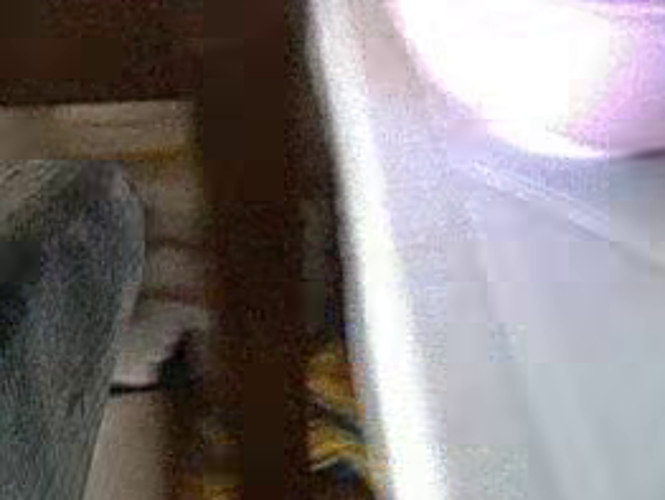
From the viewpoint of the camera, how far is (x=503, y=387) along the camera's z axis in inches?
8.94

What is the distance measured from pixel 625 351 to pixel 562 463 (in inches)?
1.55

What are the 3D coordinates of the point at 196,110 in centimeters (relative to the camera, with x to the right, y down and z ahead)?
(-7.1, -7.4, 54.3)

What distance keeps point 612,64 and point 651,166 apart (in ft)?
0.17

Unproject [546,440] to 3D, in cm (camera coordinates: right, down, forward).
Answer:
(4.4, 3.8, 21.4)

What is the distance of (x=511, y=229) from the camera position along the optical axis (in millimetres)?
276

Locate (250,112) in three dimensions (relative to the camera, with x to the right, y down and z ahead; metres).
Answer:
(-0.043, -0.073, 0.546)

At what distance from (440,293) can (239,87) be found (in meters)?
0.30

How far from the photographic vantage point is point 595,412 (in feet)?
0.72

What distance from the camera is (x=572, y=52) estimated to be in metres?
0.26

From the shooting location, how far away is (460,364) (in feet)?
0.77

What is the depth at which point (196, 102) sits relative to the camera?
1.773 feet

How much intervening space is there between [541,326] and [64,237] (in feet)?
0.58

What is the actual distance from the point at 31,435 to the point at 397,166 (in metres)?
0.24

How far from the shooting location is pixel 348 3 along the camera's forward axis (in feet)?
1.35

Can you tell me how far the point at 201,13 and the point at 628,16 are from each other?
0.980 ft

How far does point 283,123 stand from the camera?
0.55m

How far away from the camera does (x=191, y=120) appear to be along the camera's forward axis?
1.797ft
